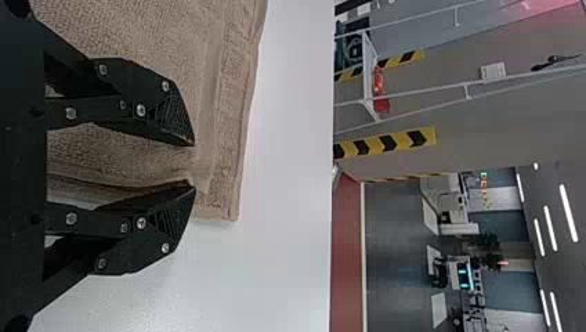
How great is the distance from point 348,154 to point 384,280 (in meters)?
1.811

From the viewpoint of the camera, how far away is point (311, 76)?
0.400 metres

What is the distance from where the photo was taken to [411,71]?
2120 mm

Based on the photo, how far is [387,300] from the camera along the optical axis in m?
3.274

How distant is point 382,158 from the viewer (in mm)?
2258

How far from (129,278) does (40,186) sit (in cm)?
8.8

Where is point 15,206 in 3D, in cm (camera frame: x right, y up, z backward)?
(-8.9, -1.3, -9.4)

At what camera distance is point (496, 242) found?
1100.3 centimetres

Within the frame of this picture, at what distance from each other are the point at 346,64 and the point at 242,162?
2.400m

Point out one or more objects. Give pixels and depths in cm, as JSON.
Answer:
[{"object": "towel", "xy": [131, 148], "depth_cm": 17.4}]

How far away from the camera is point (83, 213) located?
11.8 centimetres

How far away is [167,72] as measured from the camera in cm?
20.2

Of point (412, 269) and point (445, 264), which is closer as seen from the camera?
point (412, 269)

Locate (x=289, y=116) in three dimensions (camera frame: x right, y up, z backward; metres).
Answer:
(-0.009, 0.054, -0.338)

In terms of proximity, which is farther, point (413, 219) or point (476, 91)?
point (413, 219)

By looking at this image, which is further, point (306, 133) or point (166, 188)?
point (306, 133)

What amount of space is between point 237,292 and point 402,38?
2.430 metres

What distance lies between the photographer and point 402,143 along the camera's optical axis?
6.620ft
